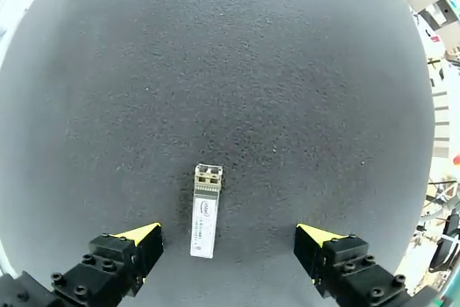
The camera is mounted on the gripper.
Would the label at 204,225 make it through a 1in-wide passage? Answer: Yes
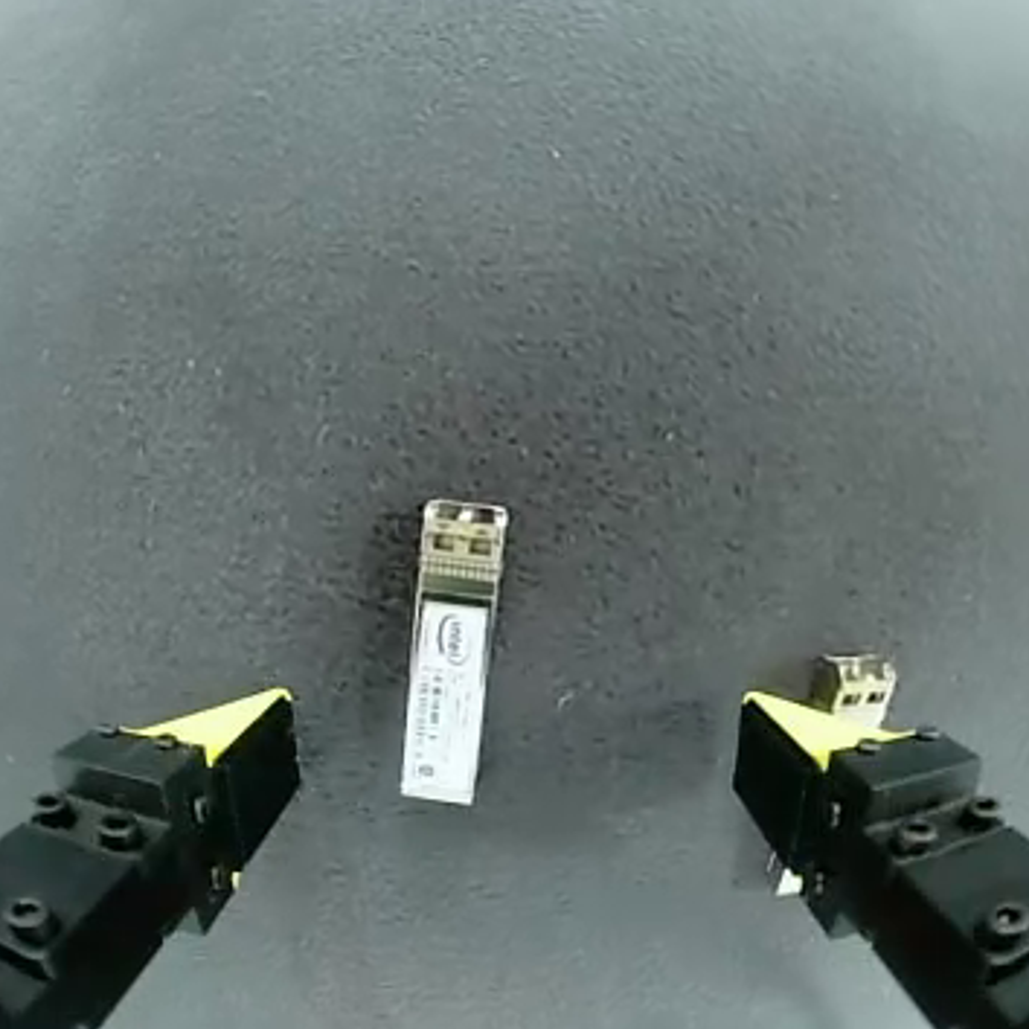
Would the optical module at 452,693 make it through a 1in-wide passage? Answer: Yes
